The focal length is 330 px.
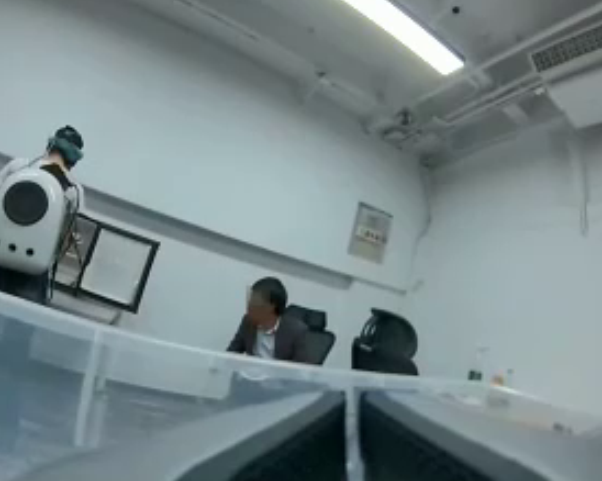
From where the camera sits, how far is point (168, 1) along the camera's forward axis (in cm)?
229.5

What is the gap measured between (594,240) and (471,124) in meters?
1.784

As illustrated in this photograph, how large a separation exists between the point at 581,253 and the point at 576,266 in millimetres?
103

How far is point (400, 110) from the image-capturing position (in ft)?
8.635

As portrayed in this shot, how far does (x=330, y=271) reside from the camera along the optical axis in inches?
121.26

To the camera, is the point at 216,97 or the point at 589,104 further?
the point at 216,97

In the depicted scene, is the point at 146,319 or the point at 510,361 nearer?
the point at 510,361

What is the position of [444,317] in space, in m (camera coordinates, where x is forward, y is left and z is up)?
(2.806, -1.298, -0.717)

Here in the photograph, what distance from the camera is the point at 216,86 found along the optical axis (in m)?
2.673

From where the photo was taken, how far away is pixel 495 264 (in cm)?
250.1

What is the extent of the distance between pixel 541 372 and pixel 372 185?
224.1 cm

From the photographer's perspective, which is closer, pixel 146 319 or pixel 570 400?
pixel 570 400

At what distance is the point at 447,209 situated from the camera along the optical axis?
3.208 m

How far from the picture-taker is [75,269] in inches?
73.06

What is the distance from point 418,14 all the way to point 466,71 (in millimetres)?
553

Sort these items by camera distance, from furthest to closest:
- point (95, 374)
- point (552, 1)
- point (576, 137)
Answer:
point (576, 137) > point (552, 1) > point (95, 374)

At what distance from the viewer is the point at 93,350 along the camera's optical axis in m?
0.270

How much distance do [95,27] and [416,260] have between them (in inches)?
146.59

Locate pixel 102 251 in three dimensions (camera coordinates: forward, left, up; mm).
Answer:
(1873, 1191, -72)

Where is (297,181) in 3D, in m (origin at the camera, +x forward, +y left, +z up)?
(2.936, 0.034, 0.531)

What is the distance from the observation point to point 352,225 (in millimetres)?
3141

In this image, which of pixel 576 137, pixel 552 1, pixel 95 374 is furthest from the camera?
pixel 576 137

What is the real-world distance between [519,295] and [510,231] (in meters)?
0.567
